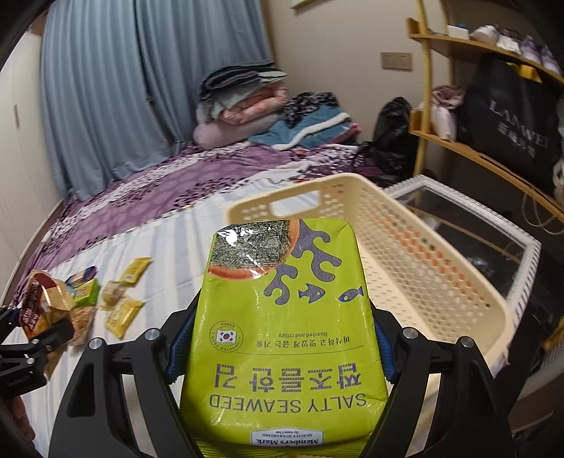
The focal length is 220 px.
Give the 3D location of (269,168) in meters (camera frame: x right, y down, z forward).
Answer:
(-0.050, -0.264, 0.880)

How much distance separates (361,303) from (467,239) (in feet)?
1.299

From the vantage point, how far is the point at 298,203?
1.510 ft

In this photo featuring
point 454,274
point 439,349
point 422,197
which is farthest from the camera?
point 422,197

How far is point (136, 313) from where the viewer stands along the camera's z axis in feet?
0.888

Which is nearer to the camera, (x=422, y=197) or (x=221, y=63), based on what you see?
(x=422, y=197)

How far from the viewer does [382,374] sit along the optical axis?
0.204 ft

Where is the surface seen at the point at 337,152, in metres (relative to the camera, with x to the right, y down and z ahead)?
(0.268, -0.381, 0.967)

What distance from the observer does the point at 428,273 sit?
0.185m

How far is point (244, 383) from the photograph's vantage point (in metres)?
0.064

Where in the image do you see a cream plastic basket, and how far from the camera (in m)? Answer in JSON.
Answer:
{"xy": [434, 268], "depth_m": 0.177}

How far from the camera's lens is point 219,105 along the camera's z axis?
109.7cm

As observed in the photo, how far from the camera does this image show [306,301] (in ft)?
0.295

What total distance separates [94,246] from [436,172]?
4.682ft

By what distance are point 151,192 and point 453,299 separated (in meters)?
1.129

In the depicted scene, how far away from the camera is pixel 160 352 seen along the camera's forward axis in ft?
0.210

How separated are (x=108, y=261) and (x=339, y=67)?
1.370m

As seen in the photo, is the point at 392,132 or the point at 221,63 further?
the point at 221,63
